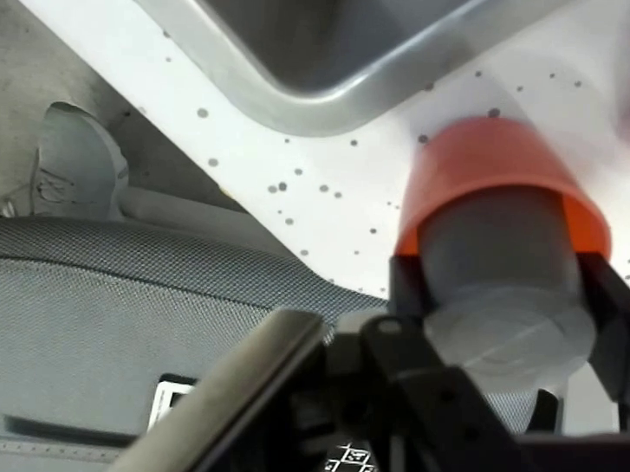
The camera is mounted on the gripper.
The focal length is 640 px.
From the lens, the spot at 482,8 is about 0.155m away.
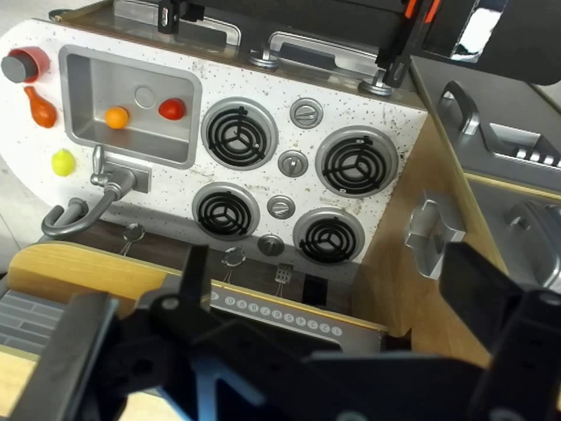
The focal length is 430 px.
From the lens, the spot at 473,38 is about 0.560m away.
